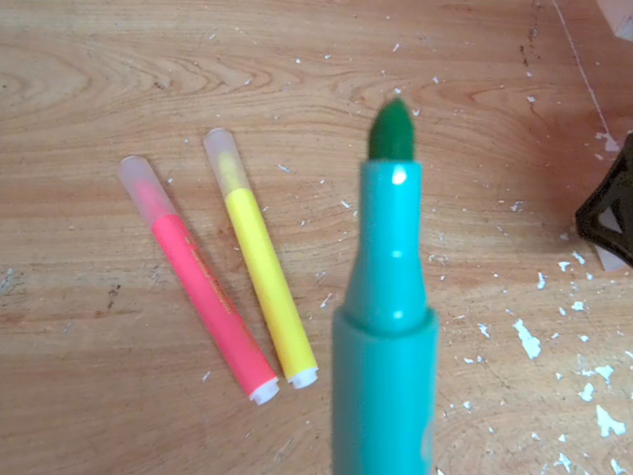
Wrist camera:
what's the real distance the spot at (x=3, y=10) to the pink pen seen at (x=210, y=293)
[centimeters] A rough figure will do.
about 21 cm

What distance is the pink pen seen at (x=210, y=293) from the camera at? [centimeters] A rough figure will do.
about 22 cm

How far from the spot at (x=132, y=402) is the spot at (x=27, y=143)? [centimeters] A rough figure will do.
about 14 cm

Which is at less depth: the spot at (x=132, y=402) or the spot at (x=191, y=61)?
the spot at (x=132, y=402)

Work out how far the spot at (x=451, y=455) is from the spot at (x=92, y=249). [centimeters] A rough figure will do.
about 20 cm

